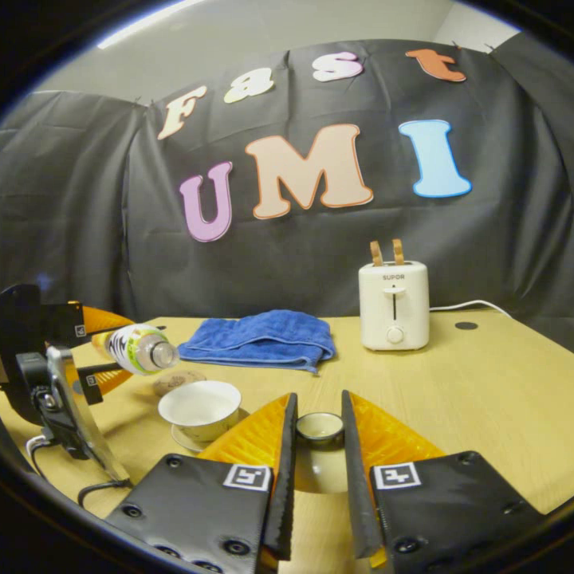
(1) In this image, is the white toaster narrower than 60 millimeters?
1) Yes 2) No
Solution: 2)
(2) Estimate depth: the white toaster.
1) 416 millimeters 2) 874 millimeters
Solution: 1)
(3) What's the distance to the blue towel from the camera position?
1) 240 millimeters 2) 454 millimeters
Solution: 2)
